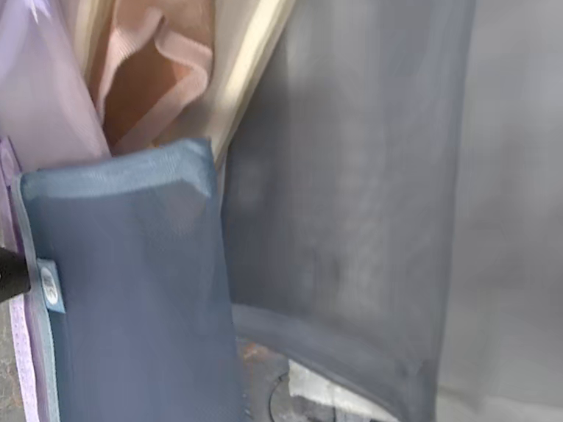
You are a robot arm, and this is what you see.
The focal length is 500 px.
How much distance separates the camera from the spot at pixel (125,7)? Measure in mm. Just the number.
169
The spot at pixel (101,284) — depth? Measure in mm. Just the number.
169
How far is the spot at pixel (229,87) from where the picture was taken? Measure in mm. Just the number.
183
